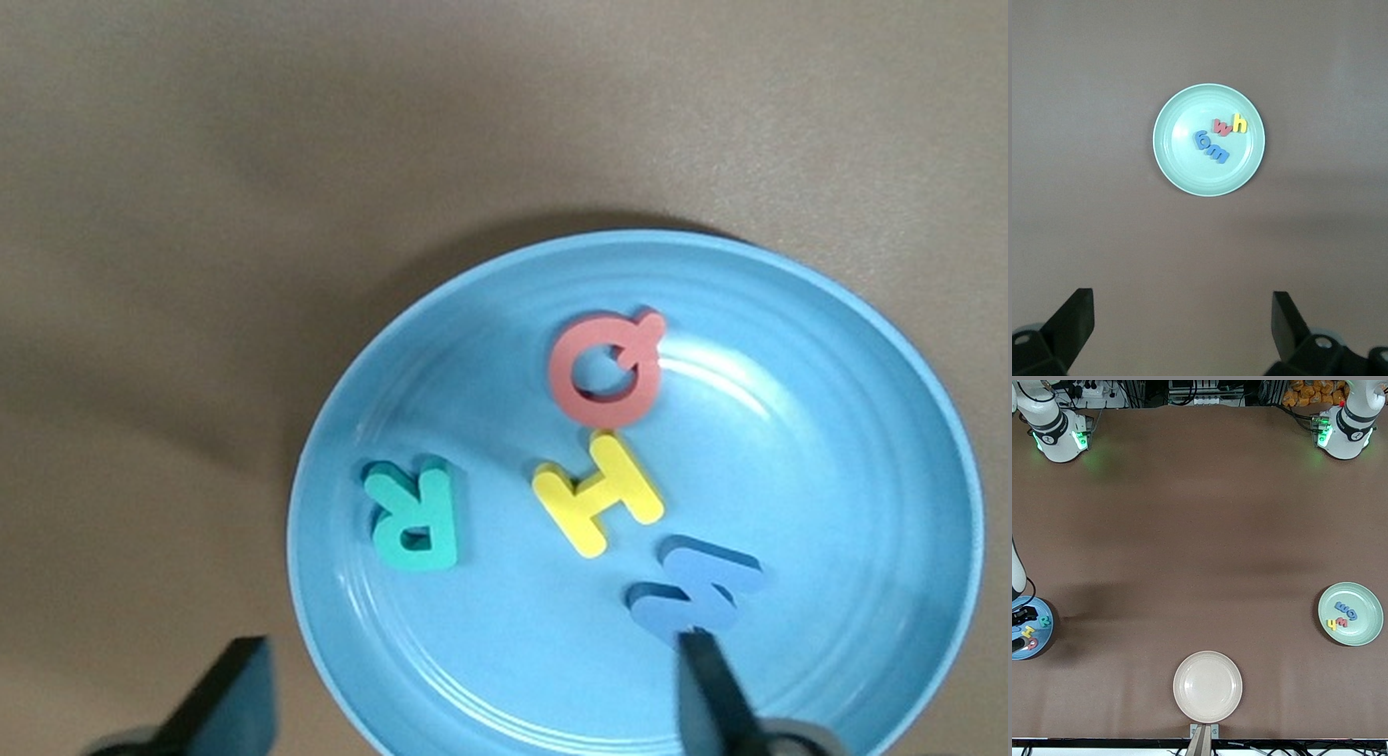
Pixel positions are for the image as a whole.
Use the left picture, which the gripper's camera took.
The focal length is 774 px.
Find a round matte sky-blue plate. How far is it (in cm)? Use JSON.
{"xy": [483, 726], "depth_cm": 25.3}
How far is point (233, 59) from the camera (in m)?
0.21
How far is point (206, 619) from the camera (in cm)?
25.7
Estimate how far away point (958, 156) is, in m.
0.21
